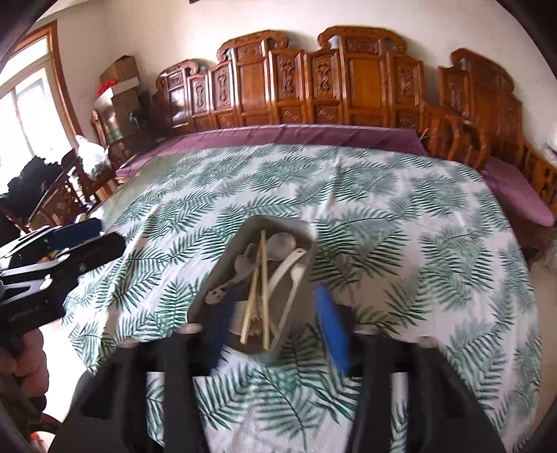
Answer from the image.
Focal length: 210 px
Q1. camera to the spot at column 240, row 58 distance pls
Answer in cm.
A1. 105.0

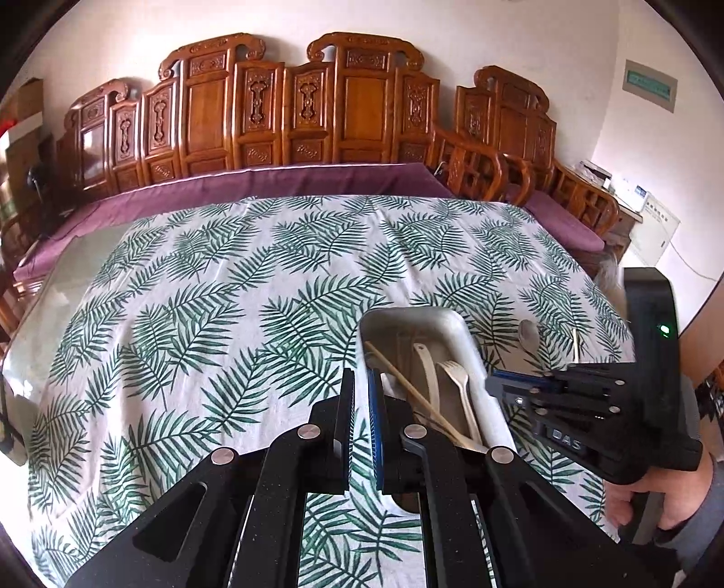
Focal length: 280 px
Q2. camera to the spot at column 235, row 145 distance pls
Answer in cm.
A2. 101.3

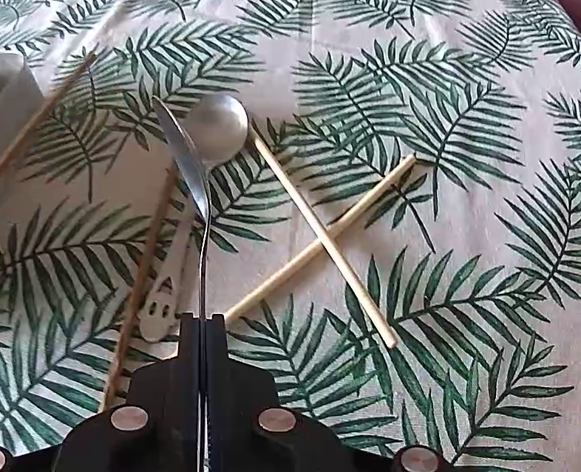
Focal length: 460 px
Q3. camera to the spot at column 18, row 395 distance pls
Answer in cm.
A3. 19.4

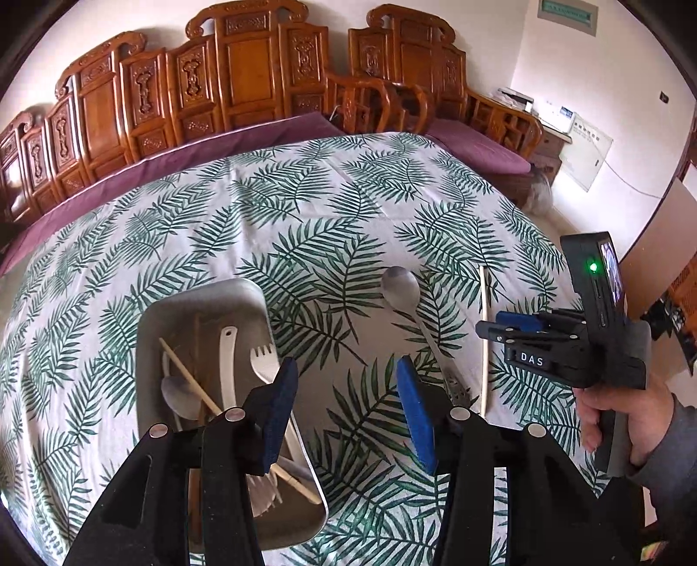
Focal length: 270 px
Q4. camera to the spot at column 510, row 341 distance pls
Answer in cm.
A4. 19.1

